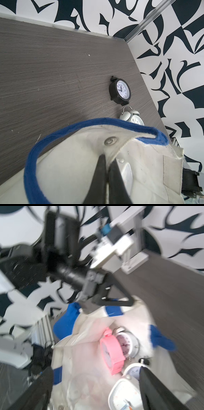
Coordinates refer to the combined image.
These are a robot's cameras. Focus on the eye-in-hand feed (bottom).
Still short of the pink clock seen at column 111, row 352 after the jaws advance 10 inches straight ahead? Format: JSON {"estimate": false}
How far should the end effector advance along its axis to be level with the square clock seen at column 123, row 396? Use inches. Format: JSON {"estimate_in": 3.5}
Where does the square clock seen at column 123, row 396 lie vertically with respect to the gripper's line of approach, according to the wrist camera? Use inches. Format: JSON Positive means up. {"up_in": -7.9}
